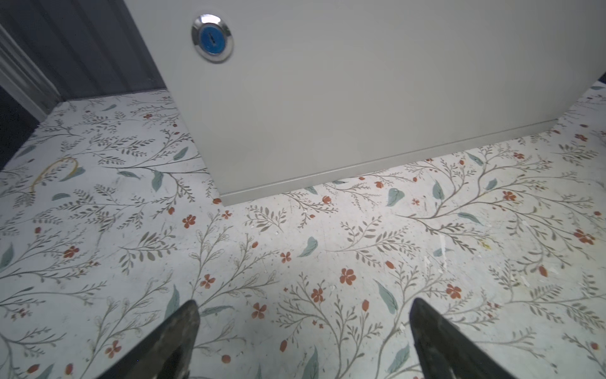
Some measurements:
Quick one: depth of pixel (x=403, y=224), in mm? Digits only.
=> 256
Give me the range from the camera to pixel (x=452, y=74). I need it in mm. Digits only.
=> 221
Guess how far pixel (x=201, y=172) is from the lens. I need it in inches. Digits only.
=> 12.2
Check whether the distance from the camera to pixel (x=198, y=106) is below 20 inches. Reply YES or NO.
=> YES
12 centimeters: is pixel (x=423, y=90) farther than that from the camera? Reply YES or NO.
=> YES
